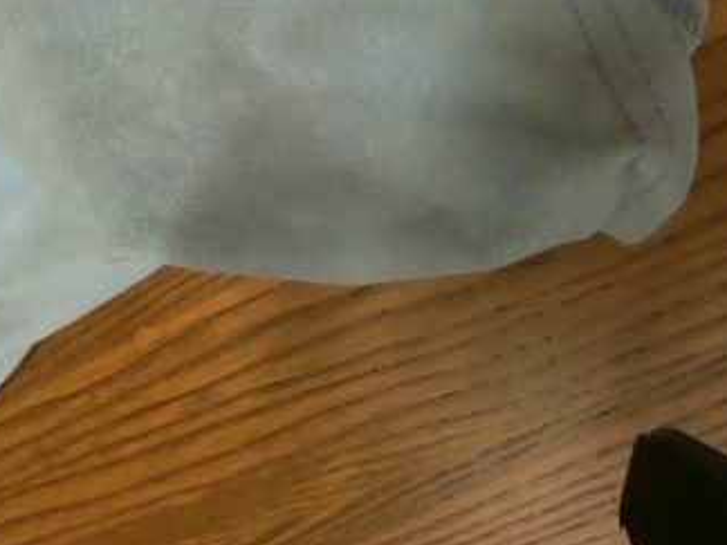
Lining the jaws up with the T-shirt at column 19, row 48 requires a translation of 7.6 centimetres to the left and 2.5 centimetres up.
From the viewpoint of this photo, the T-shirt is 20.4 centimetres away.
